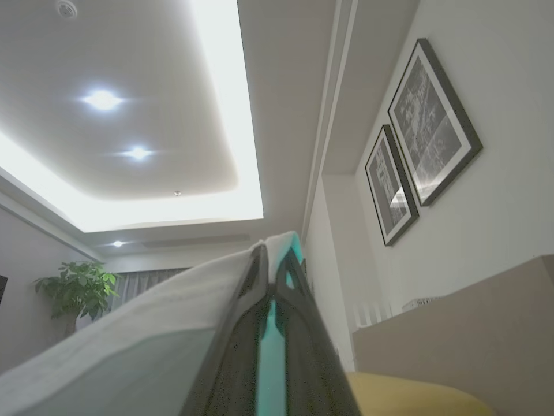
Q1. Camera-to-point at (110, 259) range? Say it as you would aloud.
A1. thirteen feet

Q2. Estimate how far from the lens the point at (441, 294) is. Say it as you would aloud.
A2. four feet

Q3. Which one's further back, the point at (442, 364) or the point at (197, 51)?
A3. the point at (197, 51)

Q4. depth from camera for the point at (358, 305)
Say it as you would aloud.
A4. six feet

Q5. Depth to the point at (127, 63), please. Say it as you would aloud.
A5. six feet

Q6. Range to the point at (5, 28)? Say it as you would aloud.
A6. five feet

Q7. Using depth, how far is the point at (110, 259) from the point at (441, 294)? Say it as you would aloud.
A7. fourteen feet

